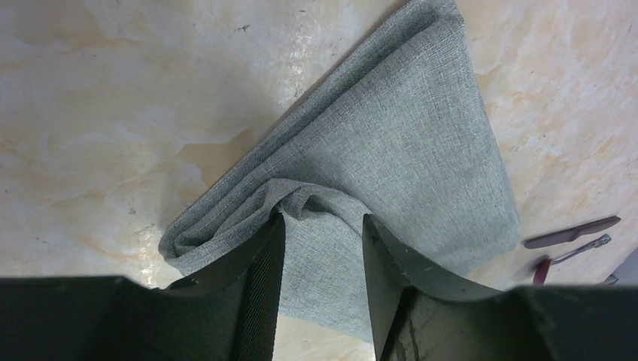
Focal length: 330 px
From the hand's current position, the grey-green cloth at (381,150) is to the right.
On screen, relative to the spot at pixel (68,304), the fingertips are higher.
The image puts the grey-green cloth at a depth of 17.3cm.
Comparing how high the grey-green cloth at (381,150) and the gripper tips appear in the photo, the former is higher.
